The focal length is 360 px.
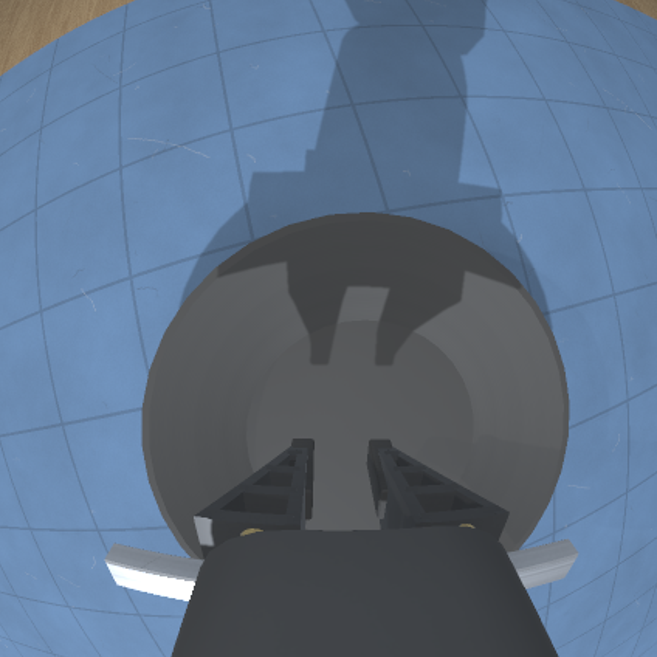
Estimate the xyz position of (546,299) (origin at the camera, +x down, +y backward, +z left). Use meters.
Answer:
(-0.013, -0.139, -0.096)

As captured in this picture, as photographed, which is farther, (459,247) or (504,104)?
(504,104)

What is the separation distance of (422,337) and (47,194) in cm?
19.0

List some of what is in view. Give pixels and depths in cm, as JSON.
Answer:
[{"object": "plate", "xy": [357, 372], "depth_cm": 13.1}]

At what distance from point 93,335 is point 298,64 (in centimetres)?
15.6

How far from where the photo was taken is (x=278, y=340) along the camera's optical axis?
0.129 m

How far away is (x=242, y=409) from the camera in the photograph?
0.421ft

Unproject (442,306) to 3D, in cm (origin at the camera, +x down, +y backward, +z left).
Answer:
(-0.8, -12.7, -4.1)

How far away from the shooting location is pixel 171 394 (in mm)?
114

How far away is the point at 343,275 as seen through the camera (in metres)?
0.124

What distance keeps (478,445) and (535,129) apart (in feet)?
0.505

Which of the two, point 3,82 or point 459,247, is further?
point 3,82

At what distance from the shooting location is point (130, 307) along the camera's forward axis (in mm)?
134

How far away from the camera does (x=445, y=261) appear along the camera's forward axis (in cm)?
11.9

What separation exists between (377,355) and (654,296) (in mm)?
165

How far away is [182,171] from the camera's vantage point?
0.448 feet

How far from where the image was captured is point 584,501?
0.136m
